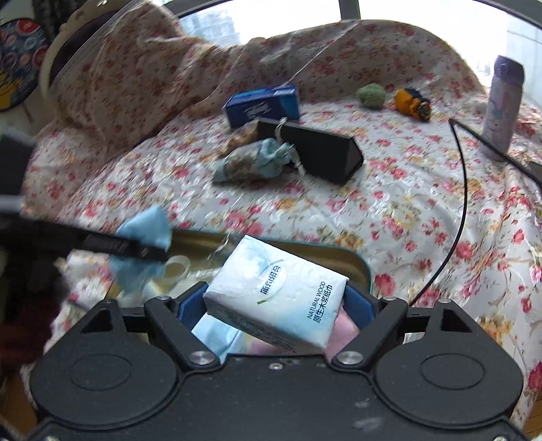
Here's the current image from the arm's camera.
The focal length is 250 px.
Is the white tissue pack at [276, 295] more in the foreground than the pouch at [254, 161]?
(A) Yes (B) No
A
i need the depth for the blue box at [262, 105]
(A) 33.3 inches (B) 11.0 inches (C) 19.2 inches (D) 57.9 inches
C
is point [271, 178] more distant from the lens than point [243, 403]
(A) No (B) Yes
B
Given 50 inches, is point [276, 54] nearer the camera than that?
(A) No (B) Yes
B
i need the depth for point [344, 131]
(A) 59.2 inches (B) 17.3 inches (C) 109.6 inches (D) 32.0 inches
B
